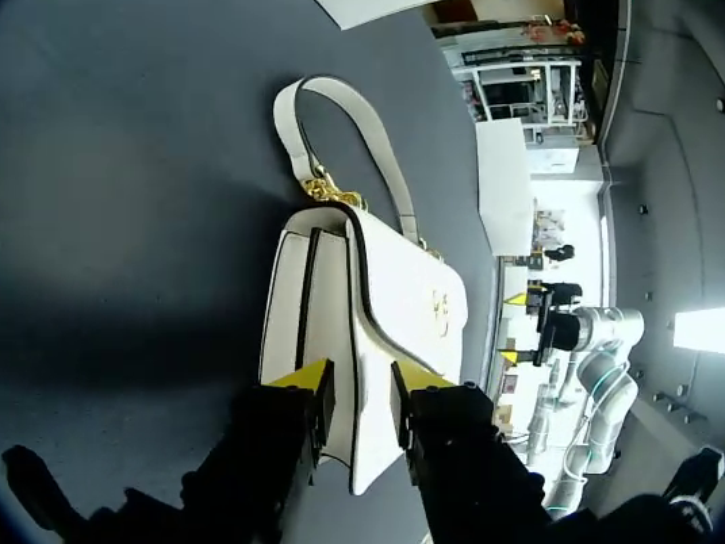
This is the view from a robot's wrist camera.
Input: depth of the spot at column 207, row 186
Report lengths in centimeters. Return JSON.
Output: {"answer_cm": 11.1}
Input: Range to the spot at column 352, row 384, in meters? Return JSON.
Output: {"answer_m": 0.111}
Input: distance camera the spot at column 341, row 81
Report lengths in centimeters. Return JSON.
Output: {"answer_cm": 16.2}
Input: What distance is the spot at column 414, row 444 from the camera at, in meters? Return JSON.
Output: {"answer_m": 0.073}
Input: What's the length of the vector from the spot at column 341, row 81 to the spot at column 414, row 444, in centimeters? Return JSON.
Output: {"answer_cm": 20.2}
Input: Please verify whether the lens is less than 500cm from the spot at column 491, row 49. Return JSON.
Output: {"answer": true}
